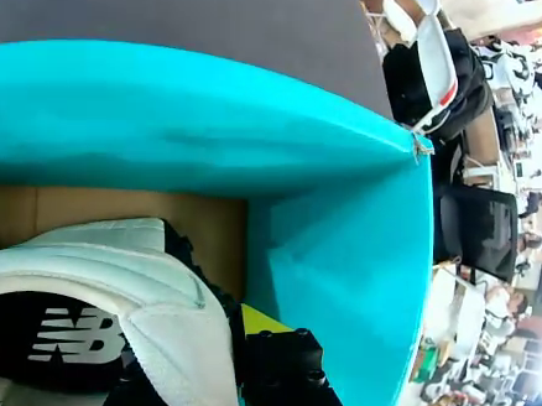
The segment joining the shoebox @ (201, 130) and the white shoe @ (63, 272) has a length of 0.06 m.
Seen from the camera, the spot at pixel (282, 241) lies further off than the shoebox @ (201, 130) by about 0.09 m.
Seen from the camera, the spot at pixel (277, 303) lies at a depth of 0.15 m.
